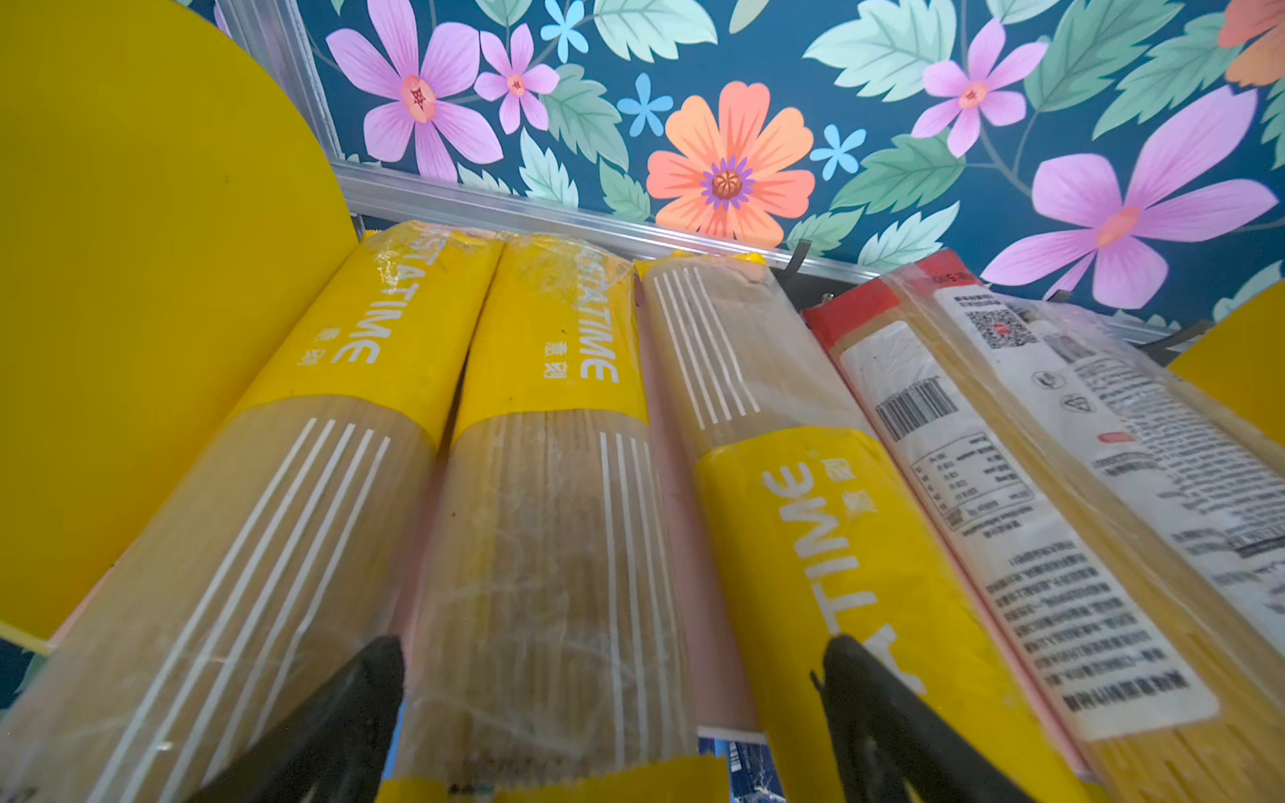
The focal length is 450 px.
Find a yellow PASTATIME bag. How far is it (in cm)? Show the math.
Position in the image: (559, 332)
Endpoints: (475, 338), (635, 324)
Span in the image = sqrt((635 - 475)**2 + (338 - 324)**2) = 161 px
Real span ~ 7.3 cm
Distance = focal length * real span / span in the image = 450 * 7.3 / 161 = 20.4 cm
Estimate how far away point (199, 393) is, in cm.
16.7
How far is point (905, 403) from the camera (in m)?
0.205
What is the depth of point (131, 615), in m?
0.107
